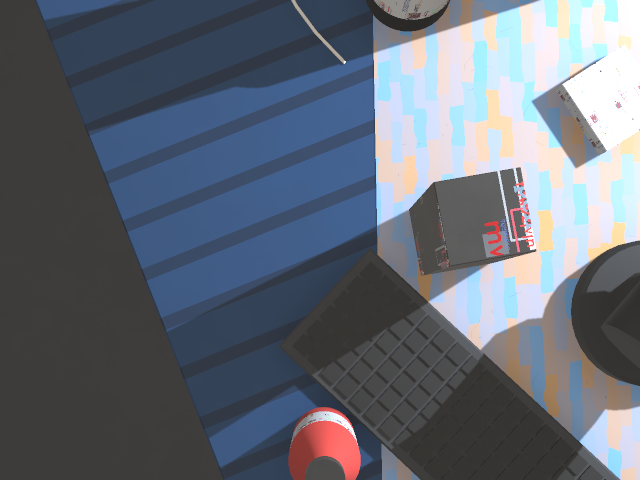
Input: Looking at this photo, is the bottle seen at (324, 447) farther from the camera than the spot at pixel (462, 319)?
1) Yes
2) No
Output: 2) No
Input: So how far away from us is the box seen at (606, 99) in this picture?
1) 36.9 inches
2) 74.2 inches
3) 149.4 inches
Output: 1) 36.9 inches
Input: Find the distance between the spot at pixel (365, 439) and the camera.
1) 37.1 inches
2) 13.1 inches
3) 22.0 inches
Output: 1) 37.1 inches
